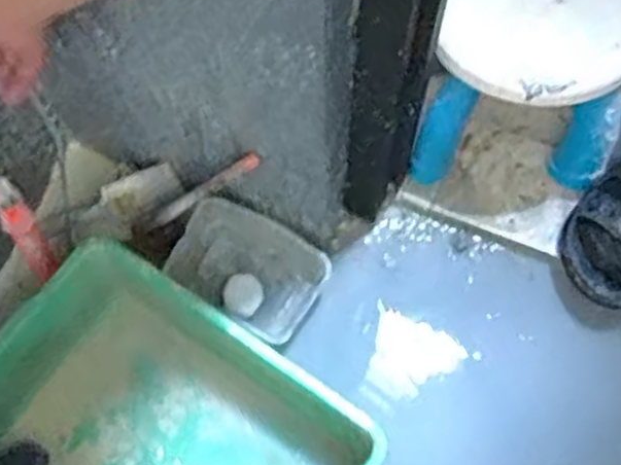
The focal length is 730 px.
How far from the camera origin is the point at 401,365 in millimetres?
866

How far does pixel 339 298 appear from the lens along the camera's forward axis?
88.4 cm

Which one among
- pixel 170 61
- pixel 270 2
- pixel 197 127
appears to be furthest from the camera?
pixel 197 127

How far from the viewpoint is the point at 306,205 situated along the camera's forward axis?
78.1 centimetres

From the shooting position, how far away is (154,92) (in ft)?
2.361

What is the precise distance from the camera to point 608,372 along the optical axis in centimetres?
87.1

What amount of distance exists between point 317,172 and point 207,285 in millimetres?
221

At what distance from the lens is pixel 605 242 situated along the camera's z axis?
819mm

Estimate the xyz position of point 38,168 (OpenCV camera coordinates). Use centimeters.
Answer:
(-32.8, -7.6, 88.5)

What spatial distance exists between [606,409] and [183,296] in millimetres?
516

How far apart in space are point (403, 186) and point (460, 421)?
29.0 centimetres

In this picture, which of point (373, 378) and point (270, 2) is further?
point (373, 378)

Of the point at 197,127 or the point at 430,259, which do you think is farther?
the point at 430,259

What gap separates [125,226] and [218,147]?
0.692ft

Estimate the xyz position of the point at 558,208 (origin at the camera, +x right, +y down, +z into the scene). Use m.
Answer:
(0.297, -0.028, 0.877)

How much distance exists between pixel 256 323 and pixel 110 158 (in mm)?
289

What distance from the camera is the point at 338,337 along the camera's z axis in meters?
0.873

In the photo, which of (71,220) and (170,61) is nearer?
(170,61)

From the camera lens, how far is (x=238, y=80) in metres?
0.629

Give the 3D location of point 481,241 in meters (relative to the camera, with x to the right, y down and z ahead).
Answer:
(0.208, 0.011, 0.887)

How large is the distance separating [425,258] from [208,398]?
0.311 meters

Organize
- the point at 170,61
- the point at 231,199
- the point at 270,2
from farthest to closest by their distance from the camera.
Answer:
the point at 231,199
the point at 170,61
the point at 270,2

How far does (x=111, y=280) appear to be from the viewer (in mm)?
801
